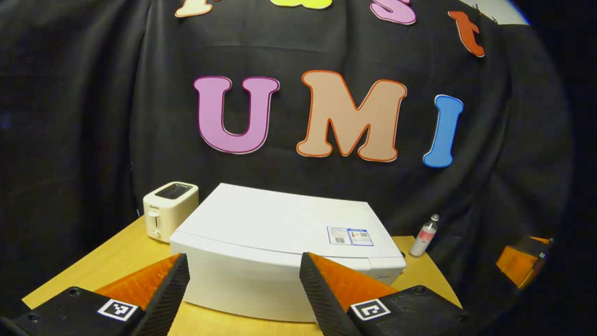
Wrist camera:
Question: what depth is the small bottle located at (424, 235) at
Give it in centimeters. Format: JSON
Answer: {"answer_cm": 62.6}

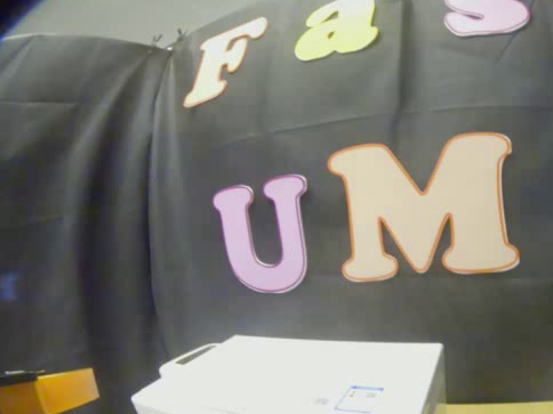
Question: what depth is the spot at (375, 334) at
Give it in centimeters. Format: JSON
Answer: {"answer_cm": 73.2}

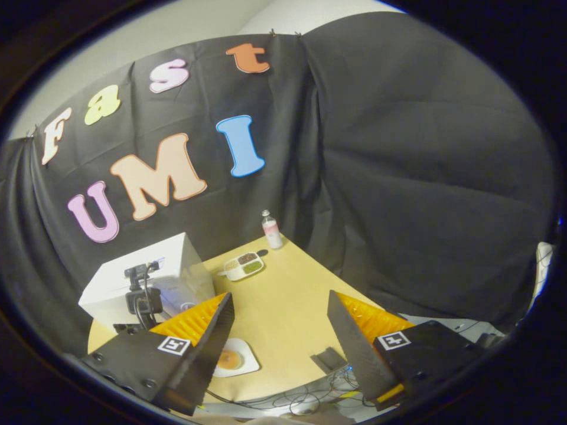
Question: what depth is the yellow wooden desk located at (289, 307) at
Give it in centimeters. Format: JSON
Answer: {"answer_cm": 49.2}

